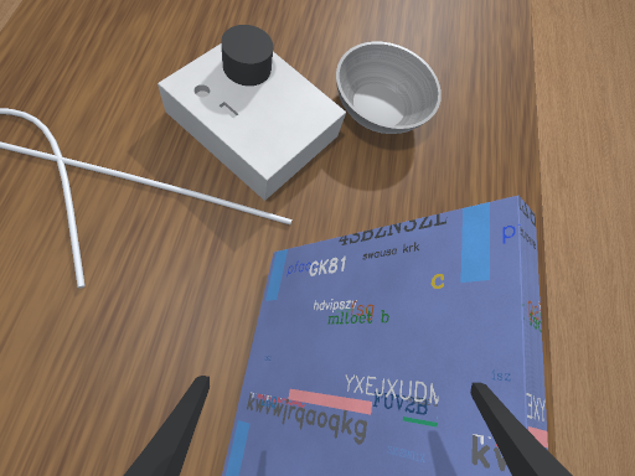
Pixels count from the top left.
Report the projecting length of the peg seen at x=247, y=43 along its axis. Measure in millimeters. 25
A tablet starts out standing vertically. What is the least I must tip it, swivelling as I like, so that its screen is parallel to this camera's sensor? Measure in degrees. 66
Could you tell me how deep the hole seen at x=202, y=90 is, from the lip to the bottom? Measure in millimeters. 8
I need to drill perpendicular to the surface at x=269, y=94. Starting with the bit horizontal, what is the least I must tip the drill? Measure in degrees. 90
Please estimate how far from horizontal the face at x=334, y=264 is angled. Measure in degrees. 55
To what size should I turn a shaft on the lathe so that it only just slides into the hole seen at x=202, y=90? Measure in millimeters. 13
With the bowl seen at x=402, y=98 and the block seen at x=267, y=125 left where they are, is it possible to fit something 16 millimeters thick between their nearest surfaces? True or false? false
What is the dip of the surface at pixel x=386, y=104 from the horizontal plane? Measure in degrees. 0
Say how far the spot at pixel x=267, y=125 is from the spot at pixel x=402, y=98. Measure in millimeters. 161
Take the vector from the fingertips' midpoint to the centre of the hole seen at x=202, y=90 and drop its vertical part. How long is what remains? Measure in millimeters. 245
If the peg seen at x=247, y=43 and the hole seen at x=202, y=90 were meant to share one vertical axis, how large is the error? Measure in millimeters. 48
